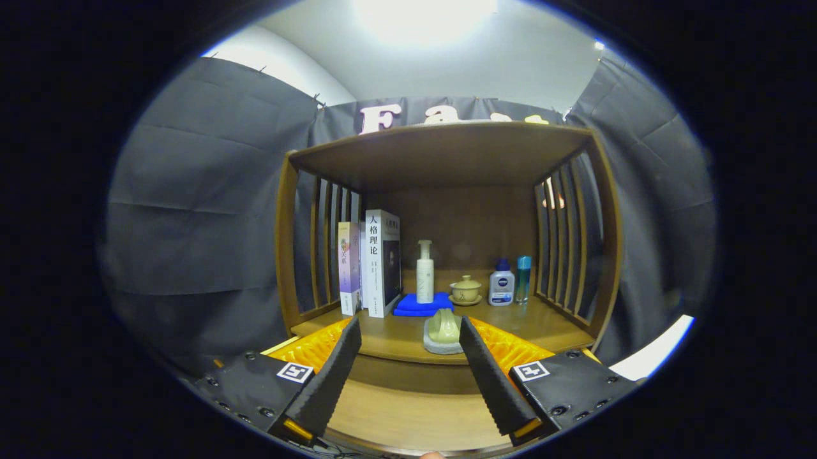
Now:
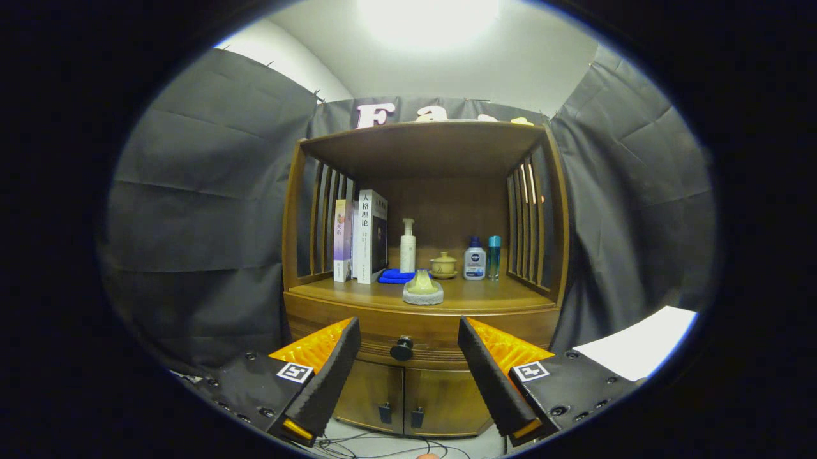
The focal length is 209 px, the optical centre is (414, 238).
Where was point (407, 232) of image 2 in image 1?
[424, 255]
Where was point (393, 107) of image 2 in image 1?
[399, 108]
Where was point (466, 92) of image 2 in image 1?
[474, 90]
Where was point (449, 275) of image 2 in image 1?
[472, 302]
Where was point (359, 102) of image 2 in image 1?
[362, 105]
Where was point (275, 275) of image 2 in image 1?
[278, 299]
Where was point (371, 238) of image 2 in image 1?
[382, 267]
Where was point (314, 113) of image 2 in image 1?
[315, 118]
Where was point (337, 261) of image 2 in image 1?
[344, 293]
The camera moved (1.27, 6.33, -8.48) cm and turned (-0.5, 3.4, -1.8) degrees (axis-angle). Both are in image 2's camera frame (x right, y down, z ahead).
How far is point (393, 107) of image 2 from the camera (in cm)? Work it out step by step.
Match in image 1: (399, 108)
Lens distortion: too large to triangulate
Estimated depth ~ 132.7 cm
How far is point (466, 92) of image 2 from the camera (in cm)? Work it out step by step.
Match in image 1: (474, 90)
Lens distortion: too large to triangulate
Estimated depth ~ 204.1 cm
